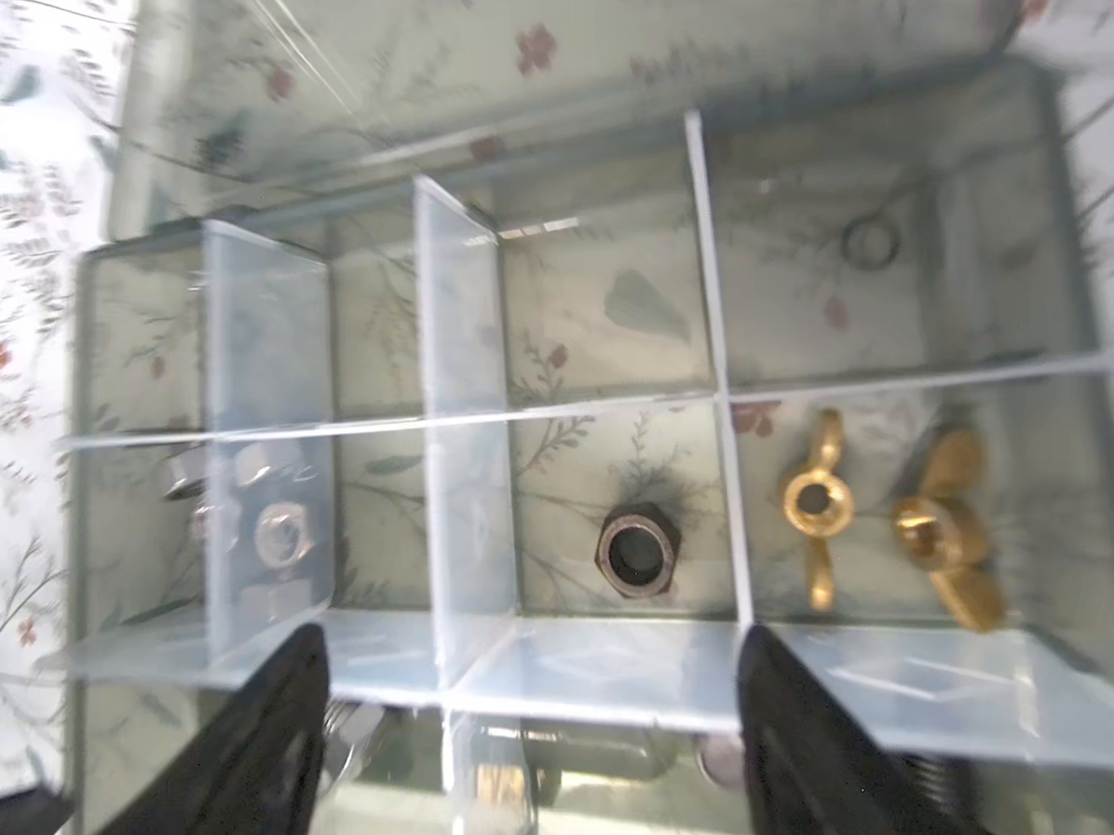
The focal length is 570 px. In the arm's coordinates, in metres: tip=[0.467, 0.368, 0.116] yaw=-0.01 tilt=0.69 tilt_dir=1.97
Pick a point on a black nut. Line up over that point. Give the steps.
Black nut: pixel (640, 539)
Spot straight below the gripper: (630, 551)
Gap right in the picture: about 0.003 m
Gap up in the picture: about 0.003 m
Picture right, in the arm's axes = (cos(yaw), sin(yaw)) = (cos(-0.01), sin(-0.01)) = (1.000, -0.010)
Picture up, in the arm's axes = (-sin(yaw), cos(yaw)) = (0.010, 1.000)
Move = gap right * picture right + gap up * picture up = 0.003 * (1.000, -0.010) + 0.003 * (0.010, 1.000) = (0.003, 0.003) m
Goal = tip + move = (0.467, 0.368) + (0.003, 0.003) = (0.470, 0.371) m
Length of the move = sqrt(0.003^2 + 0.003^2) = 0.004 m
Lined up already (within 0.02 m)? 0.004 < 0.02, so yes
